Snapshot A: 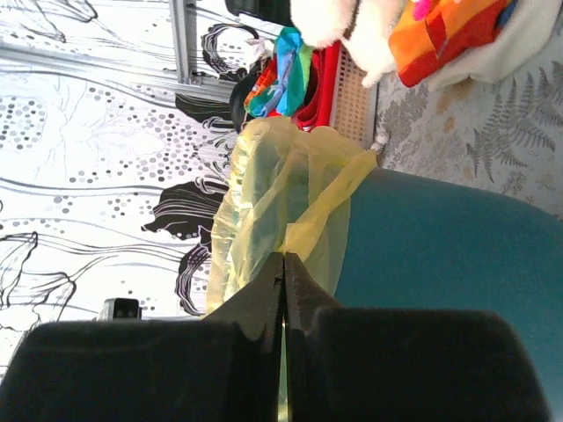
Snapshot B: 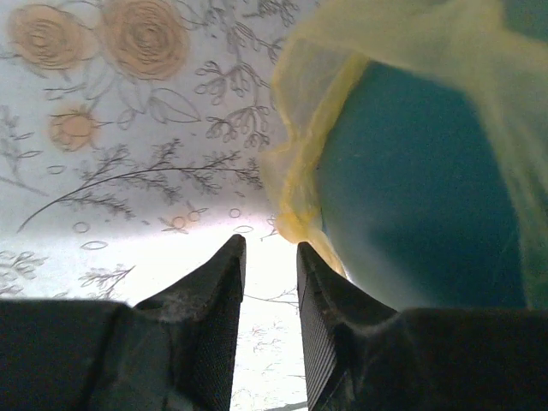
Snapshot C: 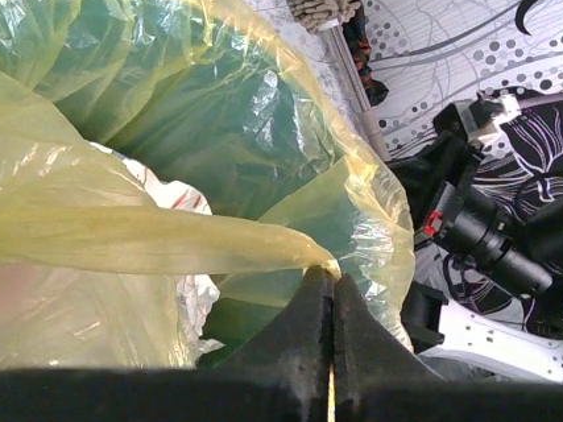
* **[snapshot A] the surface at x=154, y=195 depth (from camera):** 0.873 m
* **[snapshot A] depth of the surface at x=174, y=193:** 0.887 m
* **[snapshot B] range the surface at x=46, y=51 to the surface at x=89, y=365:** 0.164 m
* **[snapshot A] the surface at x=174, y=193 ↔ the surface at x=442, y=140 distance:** 0.654 m
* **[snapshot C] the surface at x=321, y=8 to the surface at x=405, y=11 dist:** 0.173 m
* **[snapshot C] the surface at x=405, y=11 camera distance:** 0.816 m
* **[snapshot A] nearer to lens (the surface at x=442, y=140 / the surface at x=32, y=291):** the surface at x=442, y=140
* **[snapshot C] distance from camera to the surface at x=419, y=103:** 0.848 m
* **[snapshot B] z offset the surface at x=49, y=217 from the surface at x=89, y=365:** 0.129 m
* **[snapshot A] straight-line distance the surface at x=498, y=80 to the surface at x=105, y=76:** 0.911 m
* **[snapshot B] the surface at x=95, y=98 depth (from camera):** 0.156 m
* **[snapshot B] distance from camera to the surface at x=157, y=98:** 0.165 m
